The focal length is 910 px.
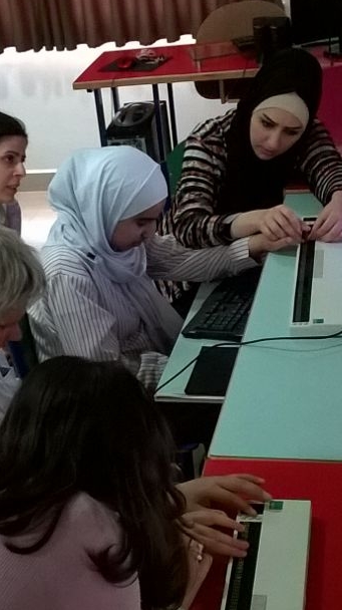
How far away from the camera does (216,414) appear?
6.13ft

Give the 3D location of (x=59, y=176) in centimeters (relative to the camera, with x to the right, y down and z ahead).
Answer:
(-26, -30, 212)

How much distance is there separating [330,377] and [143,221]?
638 millimetres

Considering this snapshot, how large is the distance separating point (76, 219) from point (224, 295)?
1.35ft

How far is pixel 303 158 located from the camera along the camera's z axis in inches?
101

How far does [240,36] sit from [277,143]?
2.00 metres

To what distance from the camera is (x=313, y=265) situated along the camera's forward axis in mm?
2093

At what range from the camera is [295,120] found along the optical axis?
240 centimetres

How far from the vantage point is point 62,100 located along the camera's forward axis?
490 cm

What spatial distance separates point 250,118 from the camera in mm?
2444

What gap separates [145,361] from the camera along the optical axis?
2.16m

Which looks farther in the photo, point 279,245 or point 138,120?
point 138,120

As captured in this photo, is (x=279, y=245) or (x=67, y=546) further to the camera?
(x=279, y=245)

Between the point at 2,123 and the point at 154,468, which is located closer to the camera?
the point at 154,468

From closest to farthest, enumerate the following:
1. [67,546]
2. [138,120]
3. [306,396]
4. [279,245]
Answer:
[67,546] → [306,396] → [279,245] → [138,120]

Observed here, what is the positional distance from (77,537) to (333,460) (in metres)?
0.63

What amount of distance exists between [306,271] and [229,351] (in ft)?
0.97

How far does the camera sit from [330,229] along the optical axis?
223 cm

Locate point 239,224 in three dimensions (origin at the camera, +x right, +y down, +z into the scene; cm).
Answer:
(17, -20, 230)

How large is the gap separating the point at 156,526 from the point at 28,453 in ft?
0.54

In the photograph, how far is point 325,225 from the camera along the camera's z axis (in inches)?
87.9

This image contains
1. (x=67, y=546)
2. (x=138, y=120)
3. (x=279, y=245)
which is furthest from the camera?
(x=138, y=120)

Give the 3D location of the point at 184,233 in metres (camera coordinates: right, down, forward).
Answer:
(0.03, -0.19, 2.42)
